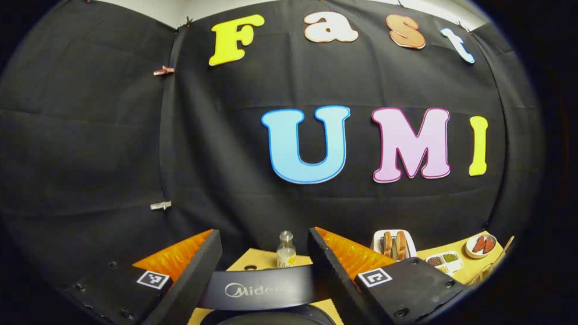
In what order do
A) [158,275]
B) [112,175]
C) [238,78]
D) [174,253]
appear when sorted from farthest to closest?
[238,78] → [112,175] → [174,253] → [158,275]

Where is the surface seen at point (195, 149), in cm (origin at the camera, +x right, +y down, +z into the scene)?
(-41.2, -6.5, 74.9)

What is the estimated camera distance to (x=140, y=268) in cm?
6.2

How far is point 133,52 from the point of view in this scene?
486mm

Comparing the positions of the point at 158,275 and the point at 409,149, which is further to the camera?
the point at 409,149

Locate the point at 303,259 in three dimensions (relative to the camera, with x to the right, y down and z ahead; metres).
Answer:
(0.069, 0.425, 0.632)

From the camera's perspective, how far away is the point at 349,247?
4.47 inches

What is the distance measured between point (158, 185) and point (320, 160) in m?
0.720

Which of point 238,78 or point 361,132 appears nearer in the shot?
point 361,132

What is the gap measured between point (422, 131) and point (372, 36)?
48.7 centimetres

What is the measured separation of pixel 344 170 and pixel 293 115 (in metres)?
0.294

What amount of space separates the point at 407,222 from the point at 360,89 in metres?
0.599

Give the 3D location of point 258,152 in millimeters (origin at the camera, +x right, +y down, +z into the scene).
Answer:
(-117, -43, 700)

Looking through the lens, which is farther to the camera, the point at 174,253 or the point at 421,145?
the point at 421,145

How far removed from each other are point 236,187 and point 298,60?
638 mm

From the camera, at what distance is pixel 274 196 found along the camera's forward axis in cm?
68.5

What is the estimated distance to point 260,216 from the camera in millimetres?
694

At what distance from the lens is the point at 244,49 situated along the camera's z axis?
69.8 centimetres

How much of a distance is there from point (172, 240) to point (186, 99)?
79.8 centimetres

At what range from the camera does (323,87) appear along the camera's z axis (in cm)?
63.7

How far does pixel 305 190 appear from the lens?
0.663 meters

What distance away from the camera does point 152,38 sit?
0.571m

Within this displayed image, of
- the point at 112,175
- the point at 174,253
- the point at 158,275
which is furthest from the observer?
the point at 112,175
